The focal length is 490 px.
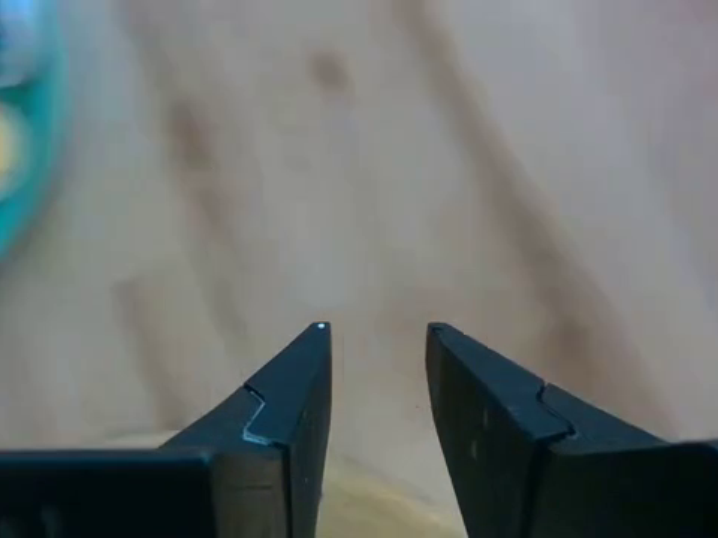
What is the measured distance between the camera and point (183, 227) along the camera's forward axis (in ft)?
0.685

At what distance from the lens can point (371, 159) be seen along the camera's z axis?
0.654 ft

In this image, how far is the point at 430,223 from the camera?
195mm

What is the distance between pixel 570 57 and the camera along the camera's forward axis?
0.625 feet

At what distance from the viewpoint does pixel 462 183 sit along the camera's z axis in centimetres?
19.4

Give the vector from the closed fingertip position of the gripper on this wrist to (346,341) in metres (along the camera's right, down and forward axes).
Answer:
(-0.012, 0.011, 0.087)

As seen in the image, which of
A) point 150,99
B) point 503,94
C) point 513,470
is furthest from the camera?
point 150,99

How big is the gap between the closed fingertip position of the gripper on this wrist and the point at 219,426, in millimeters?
54

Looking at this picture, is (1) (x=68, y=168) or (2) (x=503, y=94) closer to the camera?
(2) (x=503, y=94)

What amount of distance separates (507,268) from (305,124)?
0.101m

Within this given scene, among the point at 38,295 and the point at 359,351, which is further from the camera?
the point at 38,295

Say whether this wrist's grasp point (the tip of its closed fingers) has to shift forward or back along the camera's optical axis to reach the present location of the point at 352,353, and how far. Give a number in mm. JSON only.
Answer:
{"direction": "forward", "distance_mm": 87}

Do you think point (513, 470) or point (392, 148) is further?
point (392, 148)

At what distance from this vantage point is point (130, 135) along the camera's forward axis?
21.4 cm

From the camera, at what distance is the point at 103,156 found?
8.49 inches

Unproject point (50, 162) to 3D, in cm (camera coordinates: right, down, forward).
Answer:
(-14.1, -4.9, 21.6)

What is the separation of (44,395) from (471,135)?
0.218 meters

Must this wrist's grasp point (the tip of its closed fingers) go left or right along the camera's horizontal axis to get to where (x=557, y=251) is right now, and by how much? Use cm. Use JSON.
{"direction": "right", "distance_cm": 6.9}

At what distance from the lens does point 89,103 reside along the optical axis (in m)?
0.218

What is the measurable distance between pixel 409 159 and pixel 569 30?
0.079 meters

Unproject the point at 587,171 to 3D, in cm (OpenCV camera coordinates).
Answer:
(8.6, -3.7, 18.8)

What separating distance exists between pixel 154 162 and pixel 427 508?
184 mm

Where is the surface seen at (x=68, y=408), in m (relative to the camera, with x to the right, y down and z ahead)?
(-0.130, 0.063, 0.212)

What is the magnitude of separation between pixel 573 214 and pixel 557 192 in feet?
0.034

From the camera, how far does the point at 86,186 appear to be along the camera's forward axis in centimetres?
21.6

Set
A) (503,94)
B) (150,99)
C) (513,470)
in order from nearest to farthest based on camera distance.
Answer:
(513,470)
(503,94)
(150,99)
